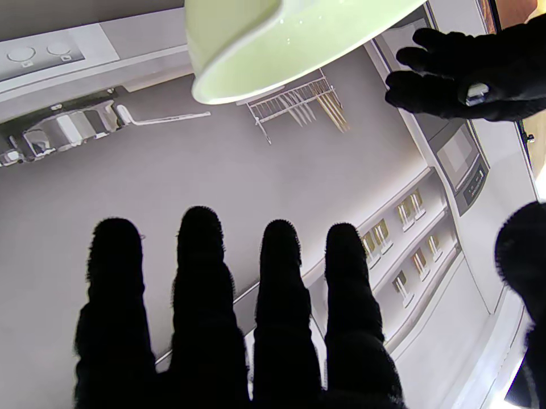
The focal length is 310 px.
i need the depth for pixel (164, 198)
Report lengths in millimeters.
434 mm.
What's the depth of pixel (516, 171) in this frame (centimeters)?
104.9 cm.
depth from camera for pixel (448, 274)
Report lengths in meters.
0.790 m.
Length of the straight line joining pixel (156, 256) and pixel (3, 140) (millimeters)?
229 mm.
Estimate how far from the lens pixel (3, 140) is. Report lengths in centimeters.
35.4 cm.
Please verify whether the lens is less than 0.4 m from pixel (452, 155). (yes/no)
No.
